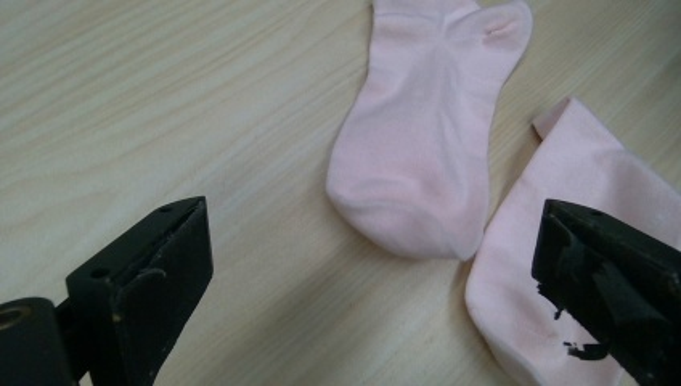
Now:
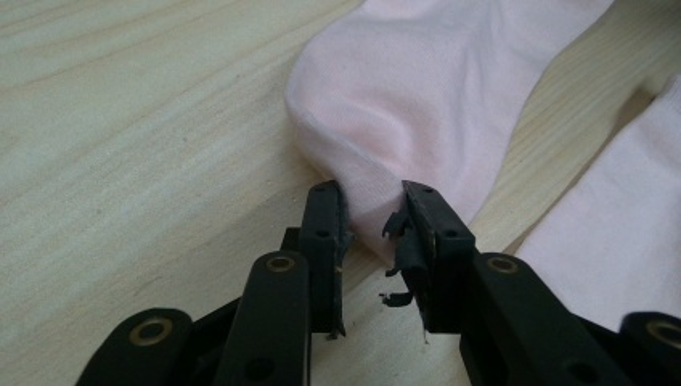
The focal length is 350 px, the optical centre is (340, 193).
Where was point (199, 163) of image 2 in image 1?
[236, 200]
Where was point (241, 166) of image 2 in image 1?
[265, 200]
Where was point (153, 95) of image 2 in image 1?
[201, 156]
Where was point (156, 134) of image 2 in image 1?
[205, 182]
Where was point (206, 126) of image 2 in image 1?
[238, 174]
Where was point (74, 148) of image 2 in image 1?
[152, 197]
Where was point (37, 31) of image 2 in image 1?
[123, 121]
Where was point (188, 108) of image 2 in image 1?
[225, 163]
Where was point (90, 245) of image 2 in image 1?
hidden
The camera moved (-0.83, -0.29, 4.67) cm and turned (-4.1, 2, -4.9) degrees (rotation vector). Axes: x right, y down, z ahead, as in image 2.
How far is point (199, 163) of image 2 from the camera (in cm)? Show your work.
Same point in image 1: (236, 200)
Lens distortion: small
Corrected for the turn = (236, 200) rotated by (4.1, -2, 4.9) degrees = (223, 165)
Disparity in x = 223 - 199 = 24 px
Pixels from centre = 223 - 340 = -117 px
Depth = (focal length * move right - pixels from centre * move ahead) / disparity = (350 * (-0.83) - (-117) * 4.67) / 24 = (-290.5 - (-546.39)) / 24 = 255.89 / 24 = 10.7 cm
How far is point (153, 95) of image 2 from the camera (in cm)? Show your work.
Same point in image 1: (201, 156)
Lens distortion: small
Corrected for the turn = (201, 156) rotated by (4.1, -2, 4.9) degrees = (190, 117)
Disparity in x = 190 - 153 = 37 px
Pixels from centre = 190 - 340 = -150 px
Depth = (focal length * move right - pixels from centre * move ahead) / disparity = (350 * (-0.83) - (-150) * 4.67) / 37 = (-290.5 - (-700.5)) / 37 = 410 / 37 = 11.1 cm
